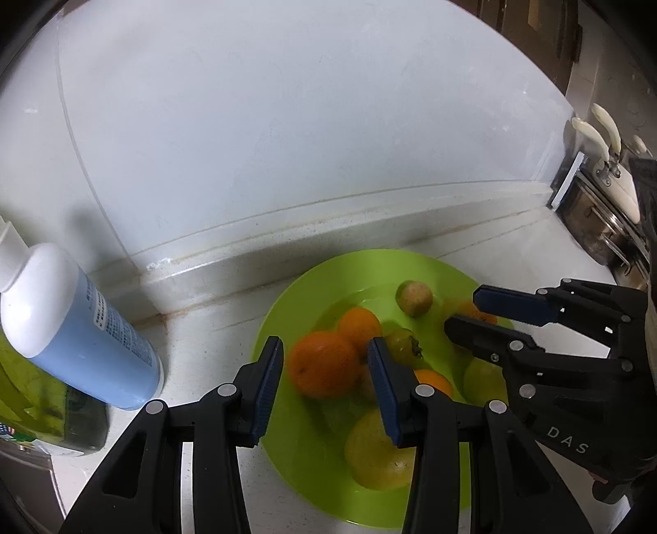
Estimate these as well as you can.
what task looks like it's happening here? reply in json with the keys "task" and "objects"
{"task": "probably picking up or sorting fruit with the grippers", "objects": ["fruit", "dish", "grippers"]}

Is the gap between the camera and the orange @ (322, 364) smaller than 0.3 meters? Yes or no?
yes

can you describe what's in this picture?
a kitchen counter with a bright green dish of mixed fruit, including some oranges, in front of a white tiled wall. black gripper arms reach in from the bottom and right, and there are bottles by the sink on the left. some pots and utensils sit in the far right corner.

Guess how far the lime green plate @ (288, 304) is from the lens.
roughly 0.182 meters

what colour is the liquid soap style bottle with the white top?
light blue

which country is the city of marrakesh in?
morocco

